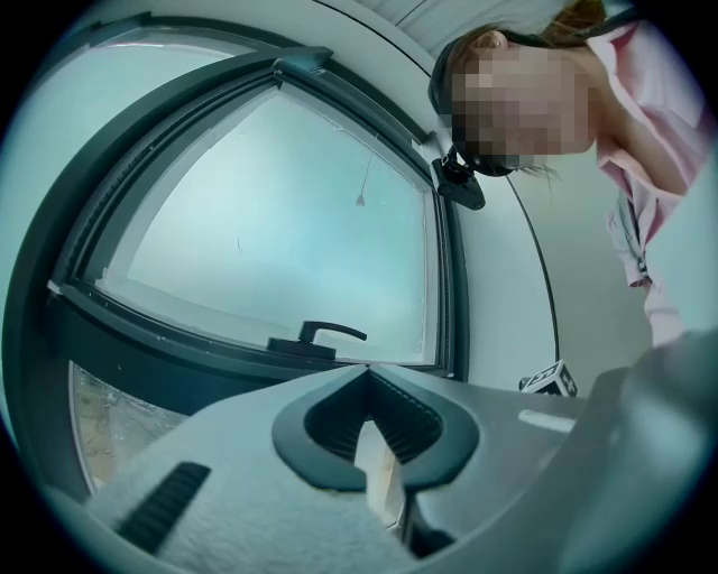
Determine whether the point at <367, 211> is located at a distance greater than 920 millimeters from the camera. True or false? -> false
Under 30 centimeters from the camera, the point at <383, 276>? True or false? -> false
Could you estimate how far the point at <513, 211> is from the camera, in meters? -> about 0.467 meters
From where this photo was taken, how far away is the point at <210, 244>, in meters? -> about 0.228 meters
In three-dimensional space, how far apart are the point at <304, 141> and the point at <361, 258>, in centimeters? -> about 38.2 centimeters
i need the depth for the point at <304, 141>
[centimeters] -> about 38.5 centimeters
